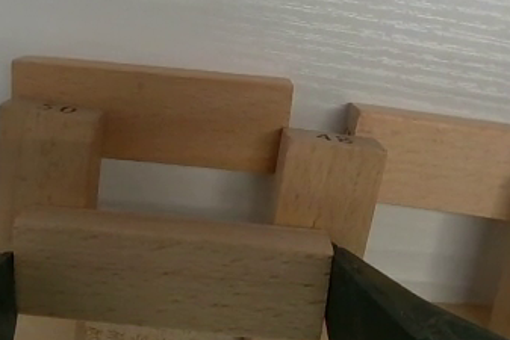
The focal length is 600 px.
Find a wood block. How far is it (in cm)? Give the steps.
Pixel: (450, 162)
Opposite edges: (482, 215), (495, 122)
Apparent size = sqrt((495 - 482)^2 + (215 - 122)^2) = 94 px
Physical size ≈ 2.5 cm
Distance = focal length * physical size / apparent size = 600 * 2.5 / 94 = 16.0 cm
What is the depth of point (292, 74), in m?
0.168
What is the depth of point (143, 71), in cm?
15.8
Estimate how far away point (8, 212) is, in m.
0.154
